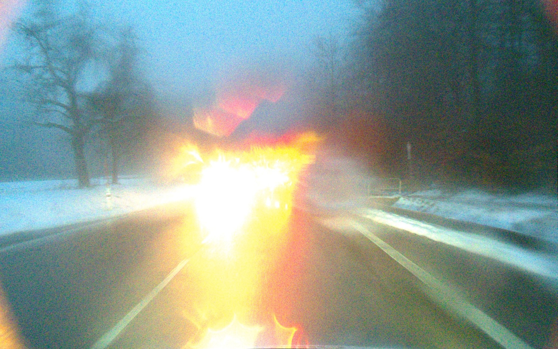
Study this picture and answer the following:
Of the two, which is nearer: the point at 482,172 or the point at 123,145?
the point at 482,172

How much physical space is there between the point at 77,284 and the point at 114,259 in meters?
1.80

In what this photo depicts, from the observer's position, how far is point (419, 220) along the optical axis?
46.0ft

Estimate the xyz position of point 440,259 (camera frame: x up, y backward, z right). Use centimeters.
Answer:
(-152, -857, 286)

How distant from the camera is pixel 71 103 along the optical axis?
84.5 ft

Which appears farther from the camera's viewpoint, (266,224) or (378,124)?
(378,124)

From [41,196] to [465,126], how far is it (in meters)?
21.0

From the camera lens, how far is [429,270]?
7577 mm

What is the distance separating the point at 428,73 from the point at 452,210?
10164 millimetres

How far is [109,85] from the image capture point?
2455 cm

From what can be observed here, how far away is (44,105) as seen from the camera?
25206 mm

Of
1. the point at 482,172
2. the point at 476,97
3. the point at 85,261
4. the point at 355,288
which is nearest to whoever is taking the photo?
the point at 355,288

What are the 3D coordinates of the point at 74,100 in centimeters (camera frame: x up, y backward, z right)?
(374, -2582, -1151)

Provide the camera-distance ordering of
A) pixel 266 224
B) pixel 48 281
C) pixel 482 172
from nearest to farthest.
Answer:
pixel 48 281
pixel 266 224
pixel 482 172

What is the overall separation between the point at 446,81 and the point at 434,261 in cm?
1696

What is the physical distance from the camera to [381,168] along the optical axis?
35083 mm

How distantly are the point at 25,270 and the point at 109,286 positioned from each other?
84.0 inches

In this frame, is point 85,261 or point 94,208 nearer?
point 85,261

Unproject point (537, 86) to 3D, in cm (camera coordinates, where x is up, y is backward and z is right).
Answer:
(318, -1847, 998)

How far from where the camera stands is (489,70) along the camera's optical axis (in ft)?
54.0

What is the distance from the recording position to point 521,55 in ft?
62.2

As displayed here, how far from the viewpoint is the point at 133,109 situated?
28.6 meters

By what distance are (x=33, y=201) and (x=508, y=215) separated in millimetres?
18616
